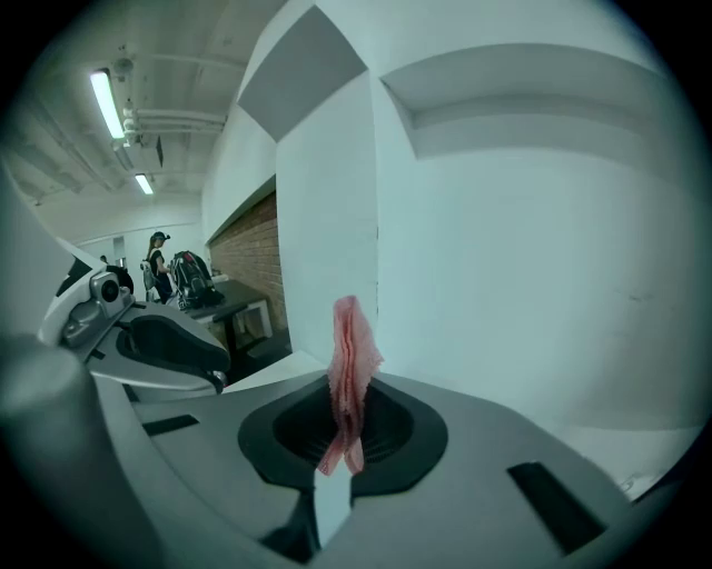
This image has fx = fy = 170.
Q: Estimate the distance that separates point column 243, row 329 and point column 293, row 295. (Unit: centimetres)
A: Around 193.9cm
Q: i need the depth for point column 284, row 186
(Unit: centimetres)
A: Around 45.9cm
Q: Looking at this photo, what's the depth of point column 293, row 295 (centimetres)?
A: Around 53.3cm
